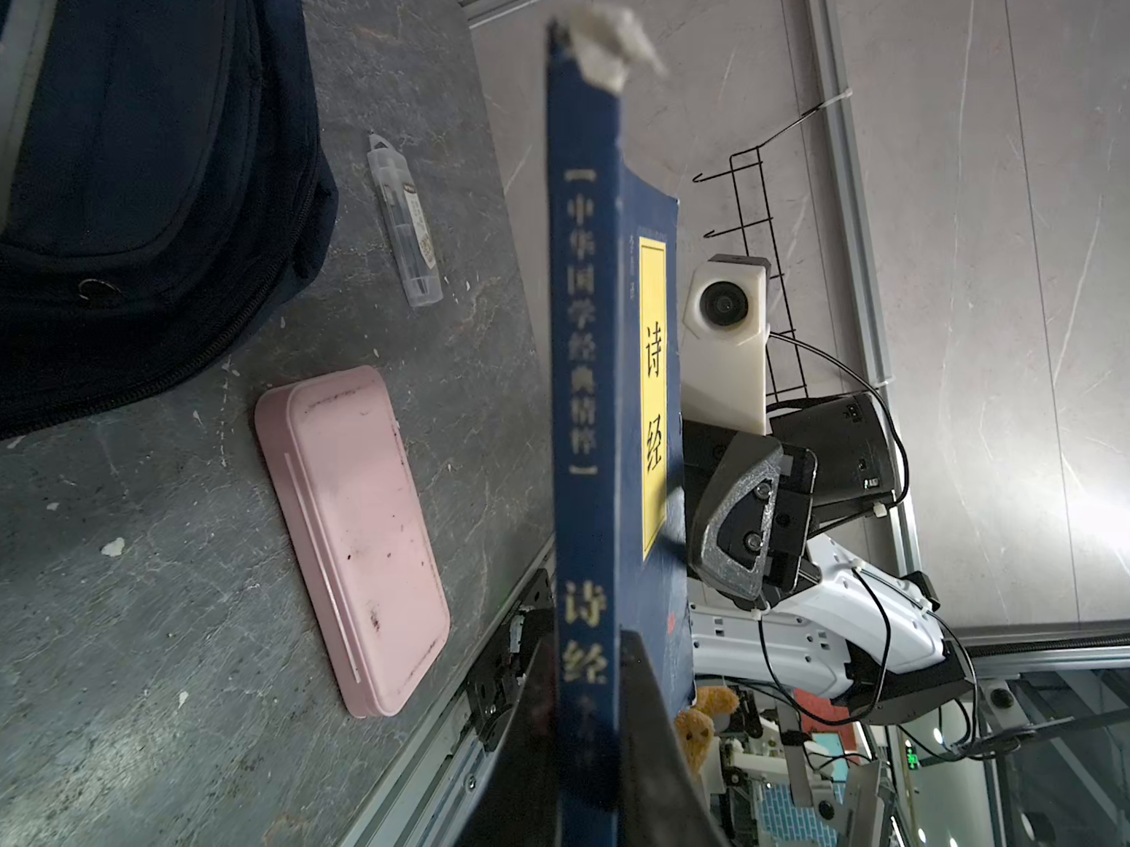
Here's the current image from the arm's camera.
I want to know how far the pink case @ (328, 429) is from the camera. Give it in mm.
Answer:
approximately 291 millimetres
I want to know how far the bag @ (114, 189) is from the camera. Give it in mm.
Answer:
approximately 176 millimetres
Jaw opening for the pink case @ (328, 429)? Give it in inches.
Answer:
approximately 3.4 inches
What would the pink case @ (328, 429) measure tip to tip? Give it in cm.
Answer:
approximately 19.9 centimetres
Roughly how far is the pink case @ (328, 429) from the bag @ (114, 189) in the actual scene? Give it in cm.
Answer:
approximately 14.6 centimetres
